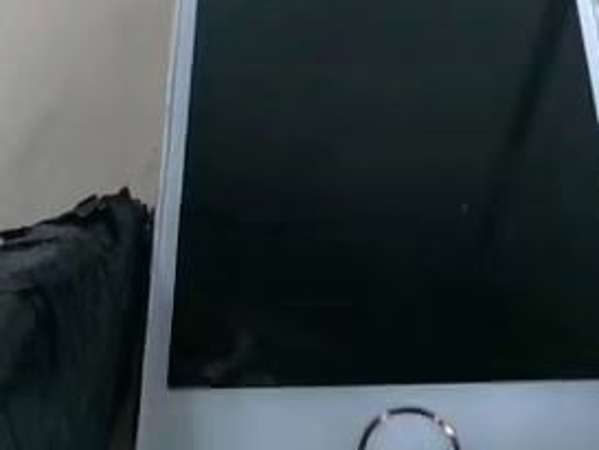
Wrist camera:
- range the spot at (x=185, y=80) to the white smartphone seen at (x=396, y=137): 3 cm
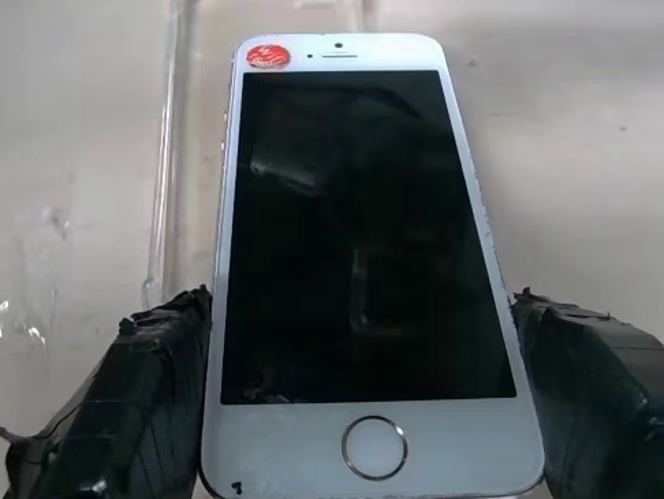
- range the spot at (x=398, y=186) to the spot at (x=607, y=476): 7 cm
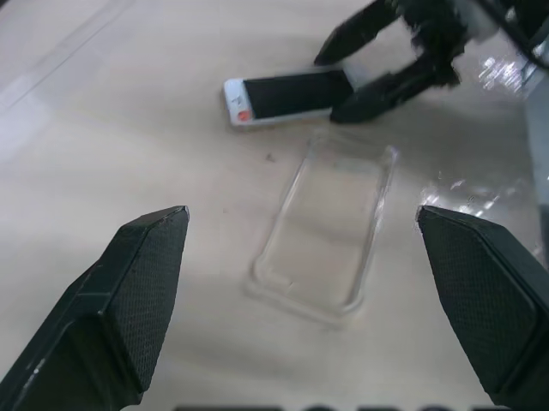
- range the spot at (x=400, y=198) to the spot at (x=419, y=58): 10 cm
